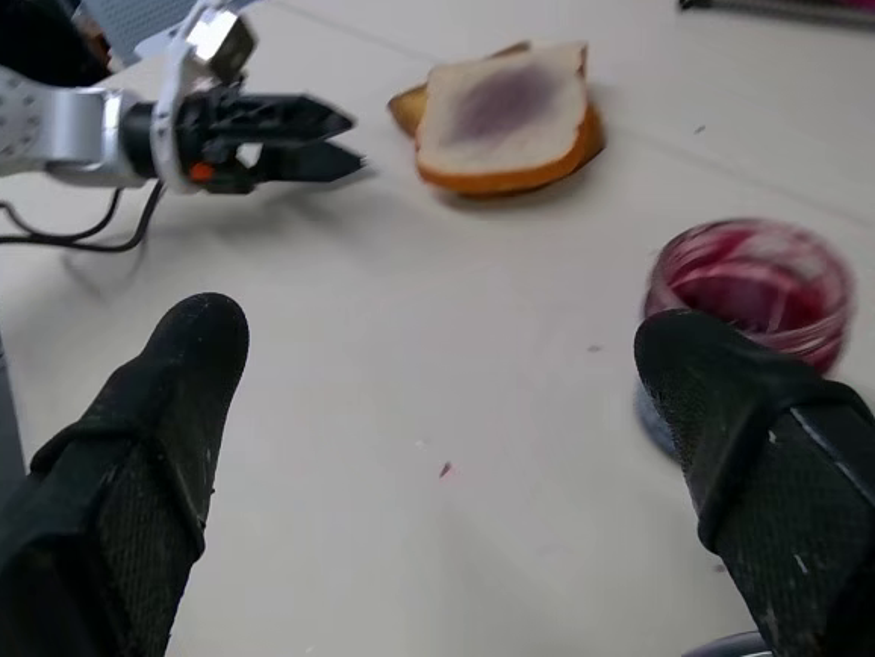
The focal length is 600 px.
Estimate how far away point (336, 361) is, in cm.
29.2
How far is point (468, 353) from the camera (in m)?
0.276
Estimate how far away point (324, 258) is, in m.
0.353
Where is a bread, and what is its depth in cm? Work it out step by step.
Position in the image: (509, 126)
Opposite edges: (417, 140), (592, 109)
Size in pixels = sqrt((592 - 417)^2 + (140 - 109)^2) = 178 px
Real size ≈ 10.5 cm
Depth = focal length * real size / size in pixels = 600 * 10.5 / 178 = 35.4 cm
